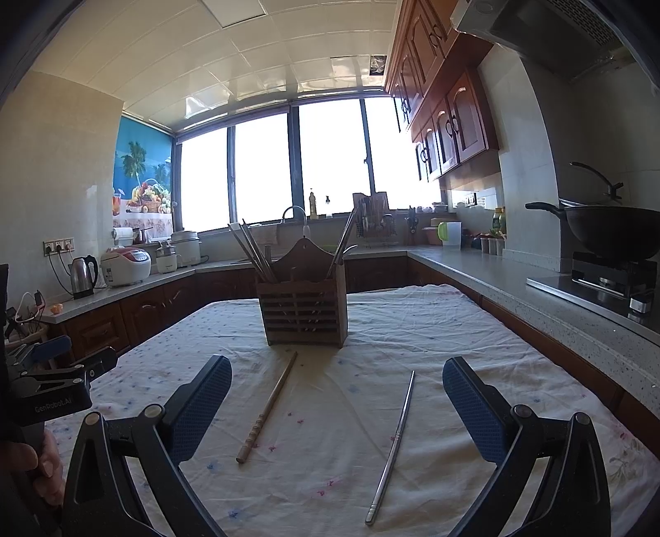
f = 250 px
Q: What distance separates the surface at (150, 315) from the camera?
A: About 1.132 m
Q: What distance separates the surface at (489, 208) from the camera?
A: About 1.321 m
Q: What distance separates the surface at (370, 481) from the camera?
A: About 0.158 m
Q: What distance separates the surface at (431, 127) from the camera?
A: About 1.389 m
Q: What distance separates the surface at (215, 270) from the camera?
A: About 1.592 m
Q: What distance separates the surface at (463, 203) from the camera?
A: About 1.730 m
